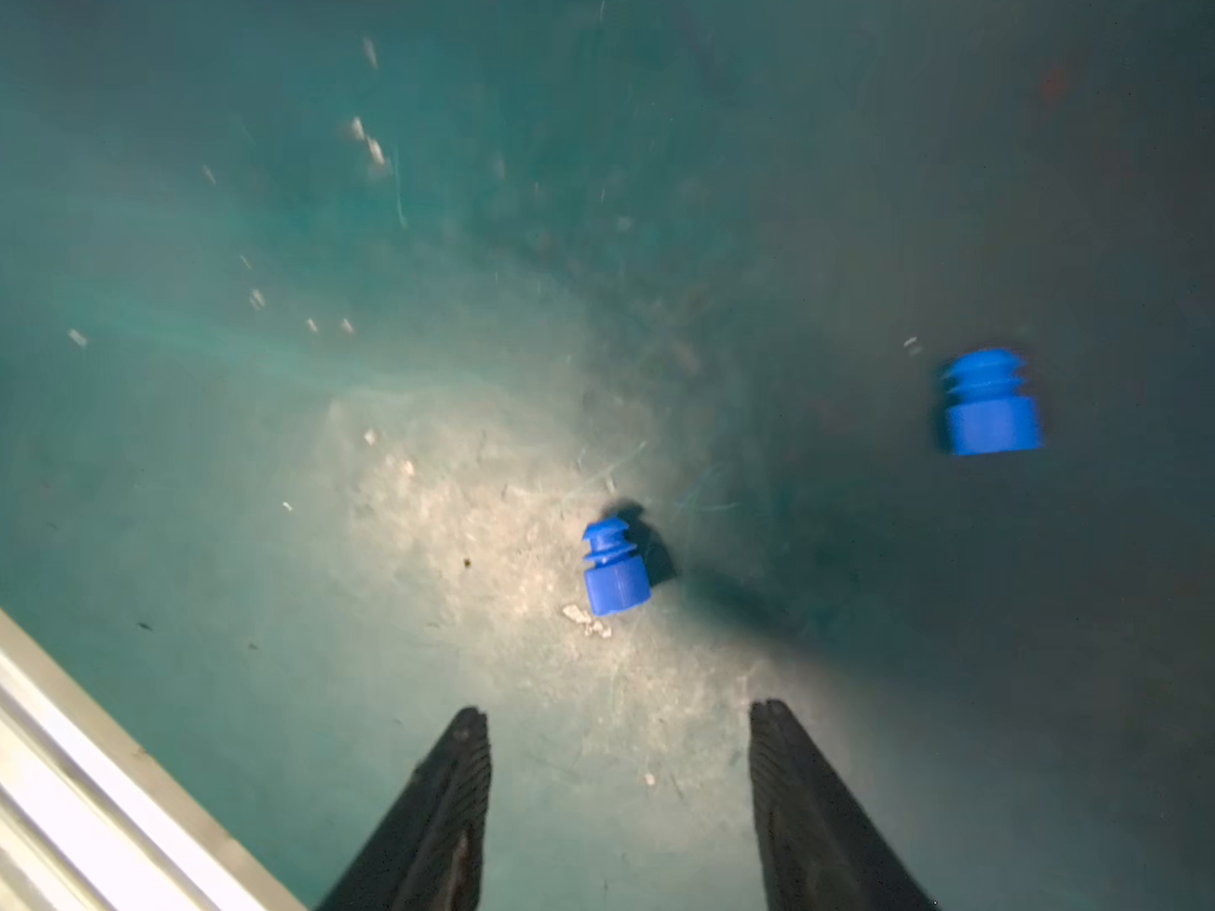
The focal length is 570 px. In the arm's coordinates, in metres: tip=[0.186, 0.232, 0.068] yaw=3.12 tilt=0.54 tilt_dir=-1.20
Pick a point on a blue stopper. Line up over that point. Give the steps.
Blue stopper: pixel (613, 566)
Going straight down, the gripper lands at: (659, 634)
Error right in the image: about -0.010 m
Error up in the image: about 0.019 m
Image right, in the arm's axes = (cos(yaw), sin(yaw)) = (cos(3.12), sin(3.12)) = (-1.000, 0.022)
Image up, in the arm's axes = (-sin(yaw), cos(yaw)) = (-0.022, -1.000)
Move = error right * image right + error up * image up = -0.010 * (-1.000, 0.022) + 0.019 * (-0.022, -1.000) = (0.010, -0.019) m
New position = tip + move = (0.186, 0.232) + (0.010, -0.019) = (0.196, 0.213) m
Distance to move = sqrt(0.010^2 + (-0.019)^2) = 0.021 m
Already lined up (within 0.02 m)? 0.021 >= 0.02, so no
